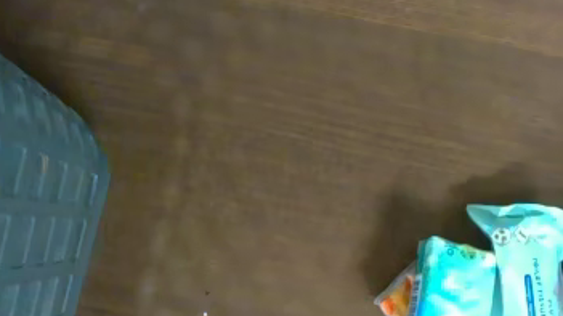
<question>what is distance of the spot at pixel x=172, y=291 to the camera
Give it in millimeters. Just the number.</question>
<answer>395</answer>
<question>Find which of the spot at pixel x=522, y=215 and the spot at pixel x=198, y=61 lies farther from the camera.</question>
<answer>spot at pixel x=198, y=61</answer>
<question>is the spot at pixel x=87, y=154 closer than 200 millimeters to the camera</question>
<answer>no</answer>
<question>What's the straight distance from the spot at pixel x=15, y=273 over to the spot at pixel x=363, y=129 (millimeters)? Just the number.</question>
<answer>241</answer>
